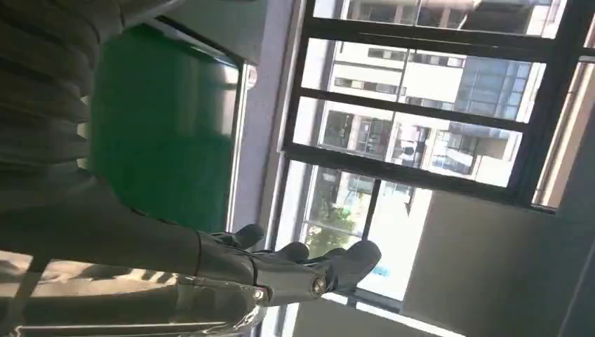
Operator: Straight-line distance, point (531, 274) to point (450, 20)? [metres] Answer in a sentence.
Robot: The distance from point (531, 274) to point (450, 20) is 2.09 m.
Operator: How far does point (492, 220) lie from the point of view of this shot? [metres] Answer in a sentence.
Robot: The distance from the camera to point (492, 220) is 2.35 m.
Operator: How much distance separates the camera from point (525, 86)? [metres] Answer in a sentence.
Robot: The range from the camera to point (525, 86) is 2.33 m.
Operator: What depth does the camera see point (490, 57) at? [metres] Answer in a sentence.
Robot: From where the picture was taken, point (490, 57) is about 2.40 m away.
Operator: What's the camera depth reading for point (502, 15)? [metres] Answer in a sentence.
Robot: From where the picture was taken, point (502, 15) is about 2.35 m away.
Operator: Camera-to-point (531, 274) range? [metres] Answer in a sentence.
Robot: The range from the camera to point (531, 274) is 2.25 m.
